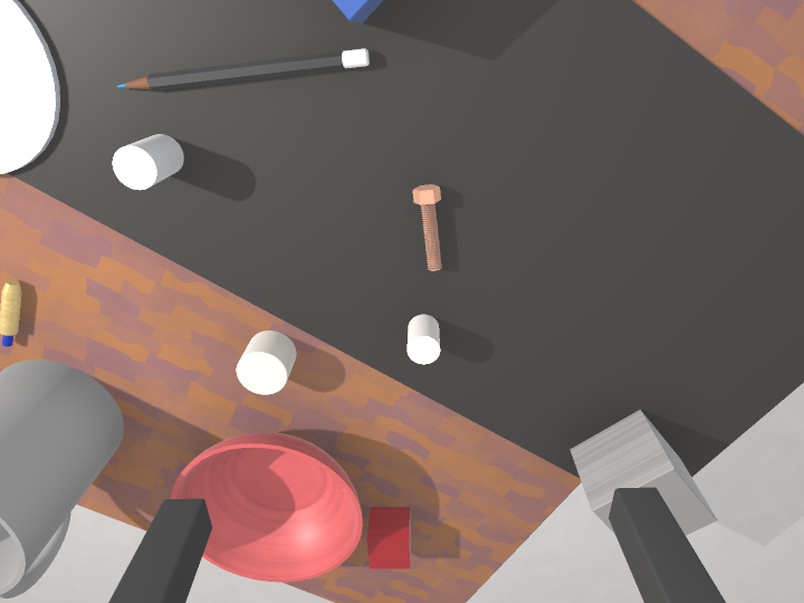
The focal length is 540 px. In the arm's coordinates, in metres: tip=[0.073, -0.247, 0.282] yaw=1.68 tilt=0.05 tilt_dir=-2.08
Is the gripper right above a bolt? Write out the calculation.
Bolt: pixel (430, 222)
Spot straight below the gripper: (417, 234)
Gap right in the image ≈ 0.008 m
Gap up in the image ≈ 0.009 m
Image right, in the arm's axes = (cos(yaw), sin(yaw)) = (cos(1.68), sin(1.68)) = (-0.109, 0.994)
Image up, in the arm's axes = (-sin(yaw), cos(yaw)) = (-0.994, -0.109)
Move = gap right × image right + gap up × image up = 0.008 × (-0.109, 0.994) + 0.009 × (-0.994, -0.109) = (-0.010, 0.007) m
Goal = tip + move = (0.073, -0.247) + (-0.010, 0.007) = (0.063, -0.240) m
Distance to move = √((-0.010)² + 0.007²) = 0.012 m
Lined up (within 0.02 m)? 0.012 < 0.02, so yes
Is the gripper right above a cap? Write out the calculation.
Cap: pixel (423, 340)
Spot straight below the gripper: (417, 234)
Gap right in the image ≈ 0.003 m
Gap up in the image ≈ -0.053 m
Image right, in the arm's axes = (cos(yaw), sin(yaw)) = (cos(1.68), sin(1.68)) = (-0.109, 0.994)
Image up, in the arm's axes = (-sin(yaw), cos(yaw)) = (-0.994, -0.109)
Move = gap right × image right + gap up × image up = 0.003 × (-0.109, 0.994) + (-0.053) × (-0.994, -0.109) = (0.052, 0.009) m
Goal = tip + move = (0.073, -0.247) + (0.052, 0.009) = (0.125, -0.238) m
Distance to move = √(0.052² + 0.009²) = 0.053 m
Lined up (within 0.02 m)? 0.053 ≥ 0.02, so no
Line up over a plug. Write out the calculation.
Plug: pixel (10, 310)
Spot straight below the gripper: (417, 234)
Gap right in the image ≈ -0.244 m
Gap up in the image ≈ -0.042 m
Image right, in the arm's axes = (cos(yaw), sin(yaw)) = (cos(1.68), sin(1.68)) = (-0.109, 0.994)
Image up, in the arm's axes = (-sin(yaw), cos(yaw)) = (-0.994, -0.109)
Move = gap right × image right + gap up × image up = -0.244 × (-0.109, 0.994) + (-0.042) × (-0.994, -0.109) = (0.068, -0.238) m
Goal = tip + move = (0.073, -0.247) + (0.068, -0.238) = (0.141, -0.485) m
Distance to move = √(0.068² + (-0.238)²) = 0.248 m
Lined up before the move (within 0.02 m)? 0.248 ≥ 0.02, so no
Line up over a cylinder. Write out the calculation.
Cylinder: pixel (266, 363)
Spot straight below the gripper: (417, 234)
Gap right in the image ≈ -0.088 m
Gap up in the image ≈ -0.070 m
Image right, in the arm's axes = (cos(yaw), sin(yaw)) = (cos(1.68), sin(1.68)) = (-0.109, 0.994)
Image up, in the arm's axes = (-sin(yaw), cos(yaw)) = (-0.994, -0.109)
Move = gap right × image right + gap up × image up = -0.088 × (-0.109, 0.994) + (-0.070) × (-0.994, -0.109) = (0.079, -0.080) m
Goal = tip + move = (0.073, -0.247) + (0.079, -0.080) = (0.152, -0.327) m
Distance to move = √(0.079² + (-0.080)²) = 0.112 m
Lined up before the move (within 0.02 m)? 0.112 ≥ 0.02, so no
